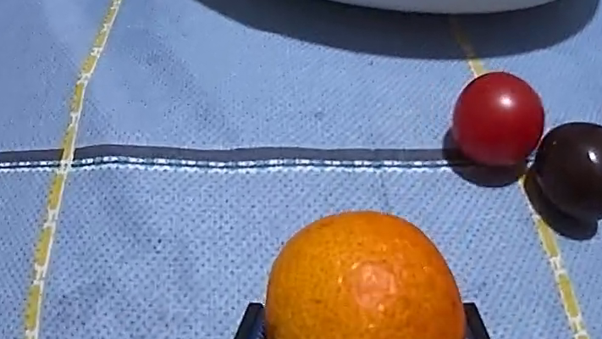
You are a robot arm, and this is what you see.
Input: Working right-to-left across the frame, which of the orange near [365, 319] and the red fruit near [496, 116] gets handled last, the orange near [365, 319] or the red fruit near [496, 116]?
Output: The orange.
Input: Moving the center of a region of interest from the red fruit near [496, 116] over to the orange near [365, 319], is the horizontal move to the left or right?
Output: Left.
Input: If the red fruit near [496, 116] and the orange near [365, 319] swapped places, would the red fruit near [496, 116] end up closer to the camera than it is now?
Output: Yes.
